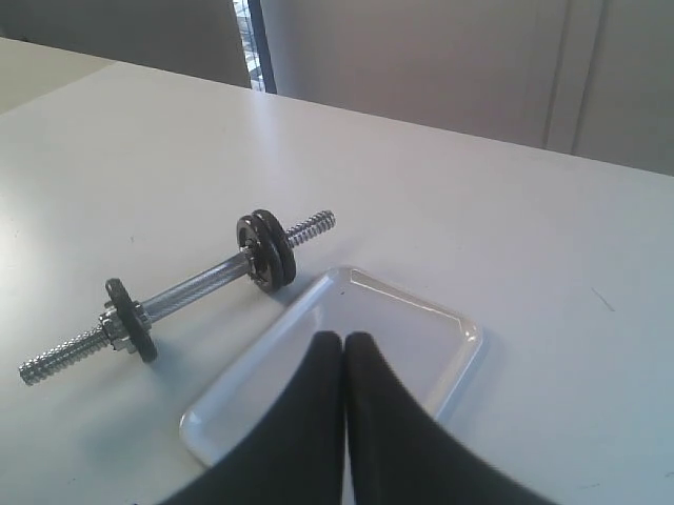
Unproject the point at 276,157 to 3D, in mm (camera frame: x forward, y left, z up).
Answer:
(838, 96, 119)

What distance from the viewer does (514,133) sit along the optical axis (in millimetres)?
1085

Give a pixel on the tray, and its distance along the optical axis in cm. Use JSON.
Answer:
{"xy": [419, 304], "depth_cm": 55.0}

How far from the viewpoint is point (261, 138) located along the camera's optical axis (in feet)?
2.933

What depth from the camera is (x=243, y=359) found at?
52.0 cm

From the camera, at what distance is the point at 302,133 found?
2.925 feet

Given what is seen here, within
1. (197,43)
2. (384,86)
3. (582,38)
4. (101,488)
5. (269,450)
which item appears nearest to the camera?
(269,450)

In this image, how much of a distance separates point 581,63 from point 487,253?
0.520 metres

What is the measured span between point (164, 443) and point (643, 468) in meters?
0.394

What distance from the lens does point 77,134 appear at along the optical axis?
0.962 m

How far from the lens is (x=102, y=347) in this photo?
1.823 feet

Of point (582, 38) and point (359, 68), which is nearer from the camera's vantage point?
point (582, 38)

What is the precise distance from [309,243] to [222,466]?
1.929 ft

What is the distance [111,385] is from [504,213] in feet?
1.620

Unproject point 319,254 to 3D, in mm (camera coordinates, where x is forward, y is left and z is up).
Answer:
(635, 20, -29)

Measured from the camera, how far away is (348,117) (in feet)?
3.019

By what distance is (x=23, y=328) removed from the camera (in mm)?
585

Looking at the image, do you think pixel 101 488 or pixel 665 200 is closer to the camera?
pixel 101 488
